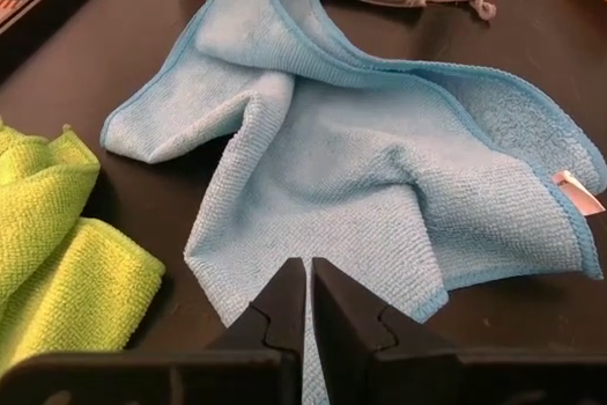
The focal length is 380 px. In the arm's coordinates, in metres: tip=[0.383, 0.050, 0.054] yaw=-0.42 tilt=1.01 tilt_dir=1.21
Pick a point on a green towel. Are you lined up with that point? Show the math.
Green towel: pixel (30, 282)
Where the gripper would land if it went straight down: (311, 342)
Gap right in the image: about -0.130 m
Gap up in the image: about 0.029 m
Image right, in the arm's axes = (cos(yaw), sin(yaw)) = (cos(-0.42), sin(-0.42)) = (0.913, -0.408)
Image up, in the arm's axes = (-sin(yaw), cos(yaw)) = (0.408, 0.913)
Move = gap right * image right + gap up * image up = -0.130 * (0.913, -0.408) + 0.029 * (0.408, 0.913) = (-0.107, 0.080) m
Target = tip + move = (0.383, 0.050) + (-0.107, 0.080) = (0.276, 0.130) m
Distance to move = sqrt((-0.107)^2 + 0.080^2) = 0.134 m
Lined up (within 0.02 m)? 0.134 >= 0.02, so no
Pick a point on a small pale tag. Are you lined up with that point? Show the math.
Small pale tag: pixel (579, 196)
Where the gripper would land if it went straight down: (311, 342)
Gap right in the image: about 0.110 m
Gap up in the image: about 0.043 m
Image right, in the arm's axes = (cos(yaw), sin(yaw)) = (cos(-0.42), sin(-0.42)) = (0.913, -0.408)
Image up, in the arm's axes = (-sin(yaw), cos(yaw)) = (0.408, 0.913)
Move = gap right * image right + gap up * image up = 0.110 * (0.913, -0.408) + 0.043 * (0.408, 0.913) = (0.118, -0.006) m
Target = tip + move = (0.383, 0.050) + (0.118, -0.006) = (0.501, 0.044) m
Distance to move = sqrt(0.118^2 + (-0.006)^2) = 0.118 m
Lined up (within 0.02 m)? 0.118 >= 0.02, so no
